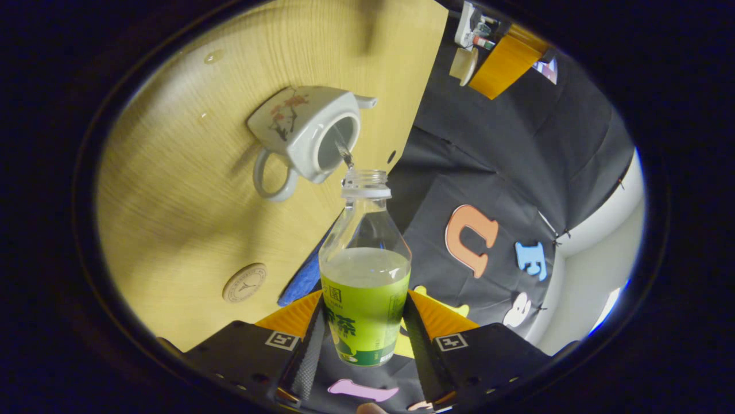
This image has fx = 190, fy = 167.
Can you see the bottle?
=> Yes
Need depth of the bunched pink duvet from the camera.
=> No bunched pink duvet in view
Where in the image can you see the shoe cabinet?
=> Shoe cabinet not visible
